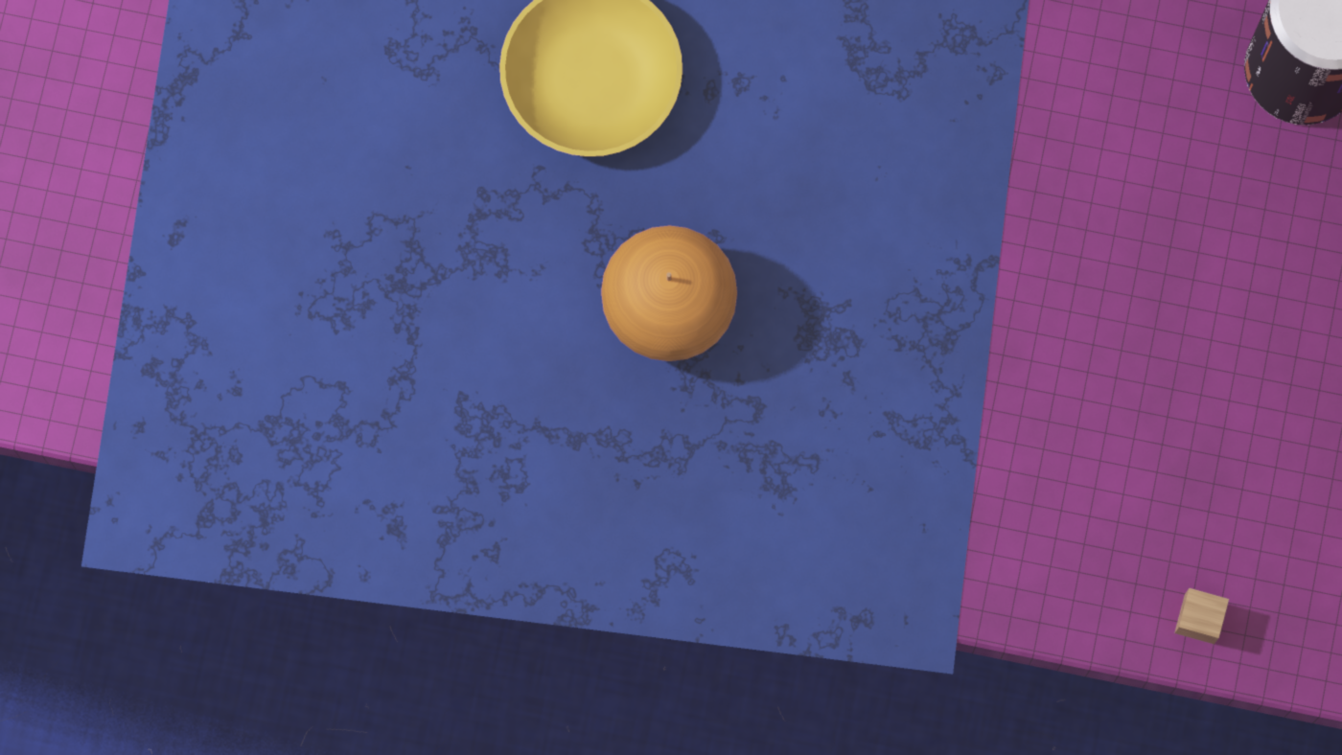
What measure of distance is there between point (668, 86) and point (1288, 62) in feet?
1.132

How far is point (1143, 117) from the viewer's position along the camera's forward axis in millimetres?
2526

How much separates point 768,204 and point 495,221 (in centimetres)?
15.3

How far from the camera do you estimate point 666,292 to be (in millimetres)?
2435

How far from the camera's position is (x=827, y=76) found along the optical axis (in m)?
2.531

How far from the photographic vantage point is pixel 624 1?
8.273ft

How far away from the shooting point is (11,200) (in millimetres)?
2518

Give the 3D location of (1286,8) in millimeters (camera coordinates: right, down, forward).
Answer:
(330, -198, 2412)

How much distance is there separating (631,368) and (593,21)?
7.86 inches

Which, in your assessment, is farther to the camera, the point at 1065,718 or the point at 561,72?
the point at 1065,718

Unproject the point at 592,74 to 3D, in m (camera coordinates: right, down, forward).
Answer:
(-0.044, -0.170, 2.527)

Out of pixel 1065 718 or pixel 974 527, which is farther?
pixel 1065 718

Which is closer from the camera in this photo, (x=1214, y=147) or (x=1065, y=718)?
(x=1214, y=147)

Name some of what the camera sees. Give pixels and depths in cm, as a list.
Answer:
- block [1201, 616]: 244.5 cm

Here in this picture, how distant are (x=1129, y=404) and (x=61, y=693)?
100.9 cm

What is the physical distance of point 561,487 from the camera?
2.482 metres

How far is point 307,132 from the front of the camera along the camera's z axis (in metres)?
2.525

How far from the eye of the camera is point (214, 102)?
2529 mm
